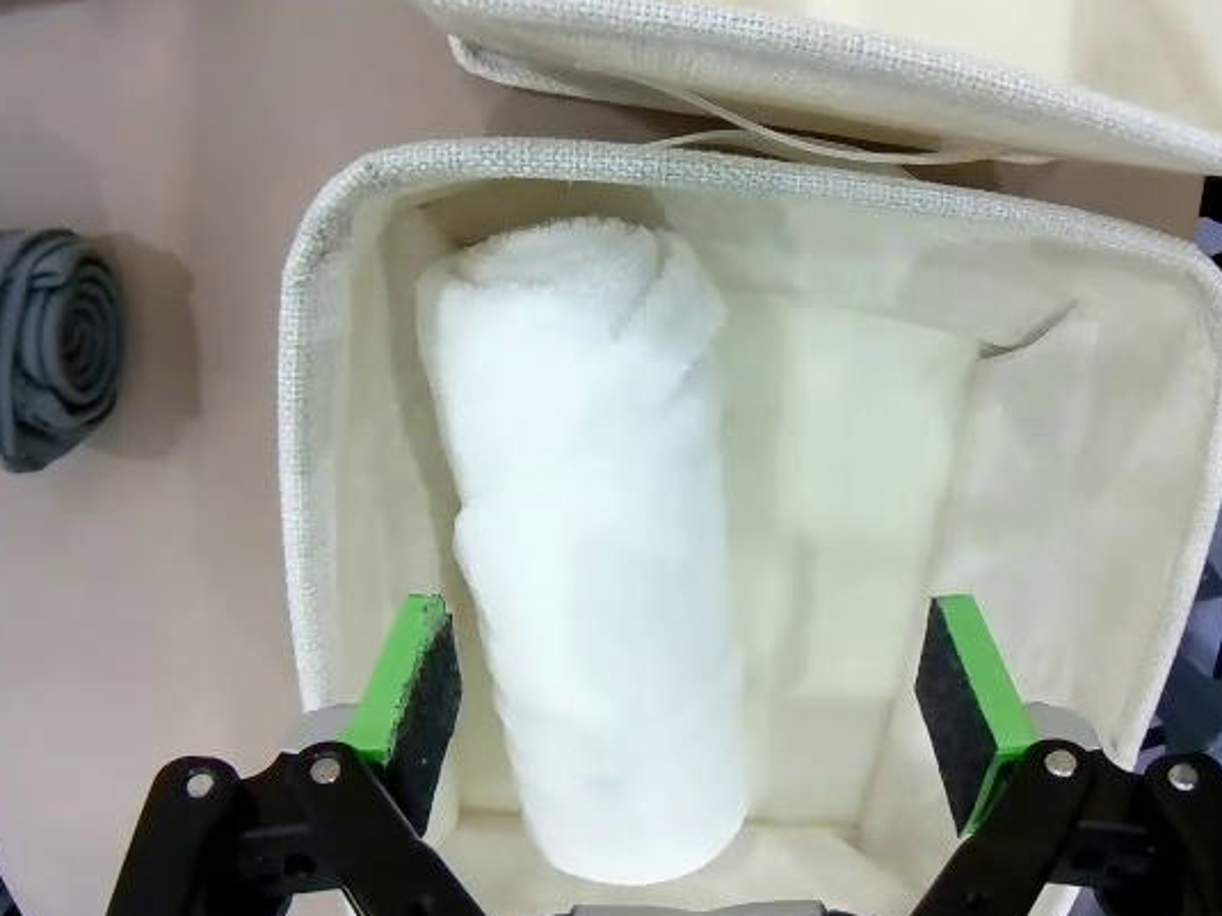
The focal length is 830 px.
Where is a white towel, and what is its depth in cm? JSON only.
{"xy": [590, 583], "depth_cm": 21.1}
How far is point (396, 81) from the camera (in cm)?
24.3
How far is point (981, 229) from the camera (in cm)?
16.7
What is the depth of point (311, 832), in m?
0.084
